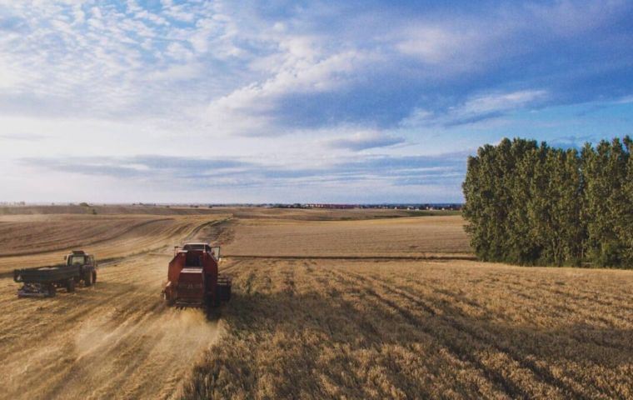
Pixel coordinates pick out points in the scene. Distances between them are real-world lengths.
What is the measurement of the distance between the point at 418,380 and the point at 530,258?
39278 mm

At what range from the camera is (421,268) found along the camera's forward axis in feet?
107

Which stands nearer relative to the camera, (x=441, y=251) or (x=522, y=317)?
(x=522, y=317)

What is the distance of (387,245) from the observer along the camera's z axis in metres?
55.5

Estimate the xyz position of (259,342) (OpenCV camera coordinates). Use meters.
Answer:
(-1.72, 4.28, 12.50)

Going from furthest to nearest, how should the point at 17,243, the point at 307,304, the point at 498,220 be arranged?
the point at 17,243
the point at 498,220
the point at 307,304

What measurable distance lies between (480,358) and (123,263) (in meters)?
36.6

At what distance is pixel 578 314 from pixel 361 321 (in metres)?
7.73

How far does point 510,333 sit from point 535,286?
1029cm

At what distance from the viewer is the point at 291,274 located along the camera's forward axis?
92.7 ft

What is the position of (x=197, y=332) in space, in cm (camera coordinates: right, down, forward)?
(-404, 449, 1412)

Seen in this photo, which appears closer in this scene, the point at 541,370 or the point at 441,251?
the point at 541,370

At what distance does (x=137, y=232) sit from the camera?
238 ft

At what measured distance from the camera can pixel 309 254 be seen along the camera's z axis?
1933 inches

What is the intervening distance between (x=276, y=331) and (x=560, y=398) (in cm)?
814

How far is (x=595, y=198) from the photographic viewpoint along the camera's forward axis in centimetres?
3581

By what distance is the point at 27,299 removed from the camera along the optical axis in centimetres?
1981

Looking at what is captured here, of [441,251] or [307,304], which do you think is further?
[441,251]

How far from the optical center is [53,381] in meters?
9.81

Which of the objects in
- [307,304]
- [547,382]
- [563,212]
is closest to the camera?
[547,382]

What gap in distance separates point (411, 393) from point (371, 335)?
429 centimetres

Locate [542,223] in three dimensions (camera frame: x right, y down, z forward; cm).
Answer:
(2226, 234, 4084)

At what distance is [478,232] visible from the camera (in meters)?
46.9
